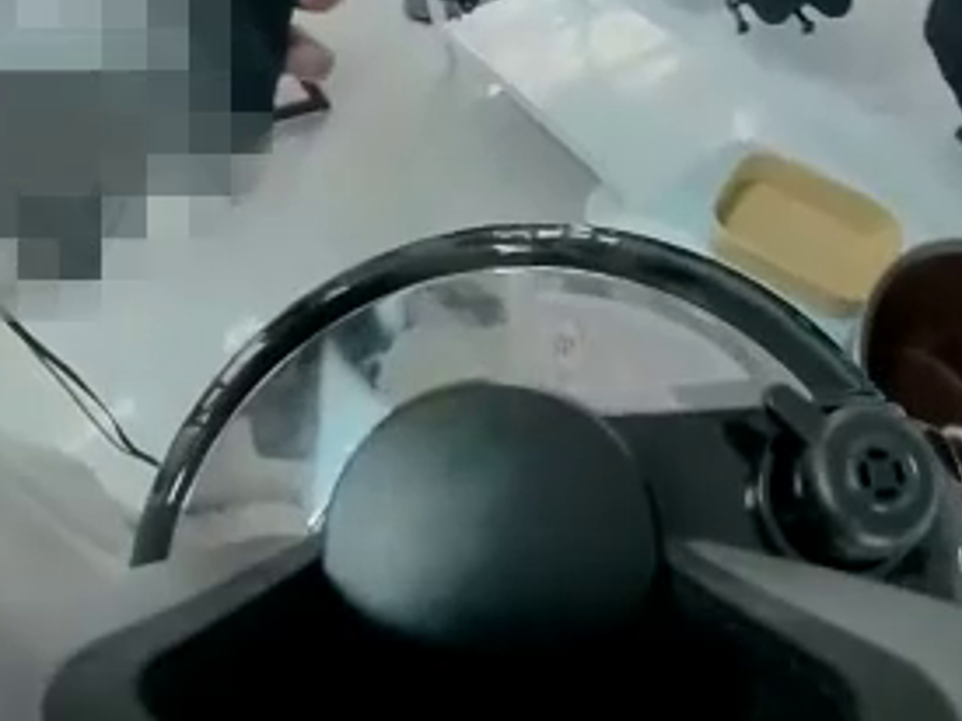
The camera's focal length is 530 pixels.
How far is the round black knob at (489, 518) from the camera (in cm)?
10.2
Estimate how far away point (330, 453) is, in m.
0.143
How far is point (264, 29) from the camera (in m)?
0.139
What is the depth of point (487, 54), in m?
1.425
